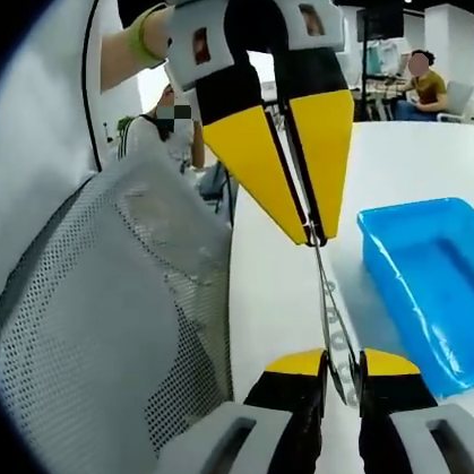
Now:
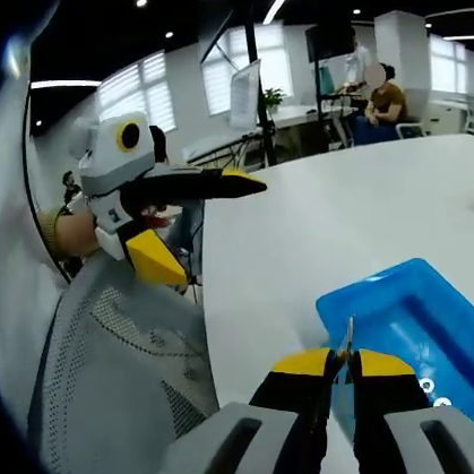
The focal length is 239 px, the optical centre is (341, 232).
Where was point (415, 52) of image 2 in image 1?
[463, 48]
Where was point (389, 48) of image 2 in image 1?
[438, 40]
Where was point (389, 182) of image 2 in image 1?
[429, 152]
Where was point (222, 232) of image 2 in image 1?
hidden
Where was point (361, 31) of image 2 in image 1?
[411, 20]
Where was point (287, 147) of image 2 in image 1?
hidden
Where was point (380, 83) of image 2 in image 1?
[424, 70]
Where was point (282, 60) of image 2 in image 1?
hidden
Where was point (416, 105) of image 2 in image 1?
[459, 100]
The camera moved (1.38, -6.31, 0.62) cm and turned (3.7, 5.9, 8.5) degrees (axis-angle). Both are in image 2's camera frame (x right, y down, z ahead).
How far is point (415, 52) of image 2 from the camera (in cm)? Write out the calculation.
In image 1: (463, 48)
Lens distortion: too large to triangulate
Depth by eye ≈ 275.9 cm
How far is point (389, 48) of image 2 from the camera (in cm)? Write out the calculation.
In image 1: (438, 40)
Lens distortion: too large to triangulate
Depth by eye ≈ 270.9 cm
